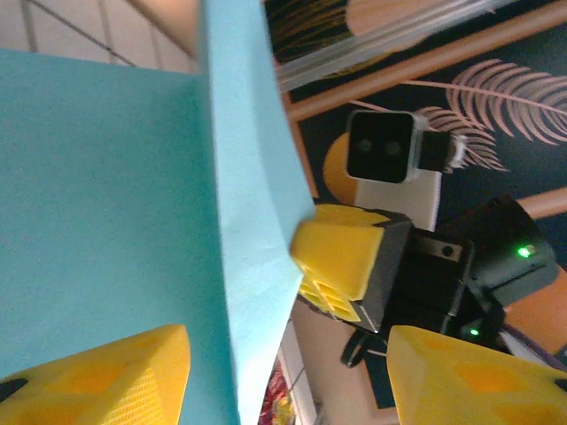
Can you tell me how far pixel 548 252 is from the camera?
0.233m

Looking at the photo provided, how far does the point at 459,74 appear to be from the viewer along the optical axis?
0.725 meters

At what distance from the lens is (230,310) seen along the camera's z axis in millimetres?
136

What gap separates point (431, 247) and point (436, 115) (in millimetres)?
630

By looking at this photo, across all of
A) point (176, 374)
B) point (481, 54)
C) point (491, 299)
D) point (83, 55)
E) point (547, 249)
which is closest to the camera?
point (176, 374)

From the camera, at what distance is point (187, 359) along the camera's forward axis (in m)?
0.093

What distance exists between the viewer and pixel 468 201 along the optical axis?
2.328 feet

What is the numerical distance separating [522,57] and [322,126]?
414 millimetres

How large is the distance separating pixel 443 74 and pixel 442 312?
705mm

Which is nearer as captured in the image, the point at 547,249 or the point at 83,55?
the point at 547,249

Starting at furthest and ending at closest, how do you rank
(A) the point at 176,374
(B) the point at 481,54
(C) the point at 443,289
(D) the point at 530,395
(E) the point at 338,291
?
(B) the point at 481,54 → (C) the point at 443,289 → (E) the point at 338,291 → (A) the point at 176,374 → (D) the point at 530,395

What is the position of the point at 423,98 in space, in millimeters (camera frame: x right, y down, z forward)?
(302, -248, 746)

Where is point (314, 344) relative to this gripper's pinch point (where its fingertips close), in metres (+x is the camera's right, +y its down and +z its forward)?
(0.072, 0.254, 0.680)

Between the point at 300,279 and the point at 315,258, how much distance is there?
1.6 centimetres

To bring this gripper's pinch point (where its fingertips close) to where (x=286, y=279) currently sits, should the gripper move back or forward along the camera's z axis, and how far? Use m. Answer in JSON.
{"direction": "forward", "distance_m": 0.055}

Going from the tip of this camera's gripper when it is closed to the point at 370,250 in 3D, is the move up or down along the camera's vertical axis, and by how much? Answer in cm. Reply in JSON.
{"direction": "up", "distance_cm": 1.9}

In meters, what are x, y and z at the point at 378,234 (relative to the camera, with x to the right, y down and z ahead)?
(0.041, 0.008, 0.149)

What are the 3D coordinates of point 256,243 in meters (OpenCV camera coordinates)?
(-0.009, 0.011, 0.131)

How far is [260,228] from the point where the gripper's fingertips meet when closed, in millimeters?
47

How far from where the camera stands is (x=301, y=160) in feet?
2.662

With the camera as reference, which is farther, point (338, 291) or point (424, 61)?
point (424, 61)

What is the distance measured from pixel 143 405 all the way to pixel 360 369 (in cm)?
77.3

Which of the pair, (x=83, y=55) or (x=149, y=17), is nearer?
(x=83, y=55)

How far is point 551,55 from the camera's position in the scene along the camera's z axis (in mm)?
670

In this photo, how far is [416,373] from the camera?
7.4cm

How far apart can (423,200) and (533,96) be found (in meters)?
0.655

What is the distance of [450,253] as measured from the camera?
192mm
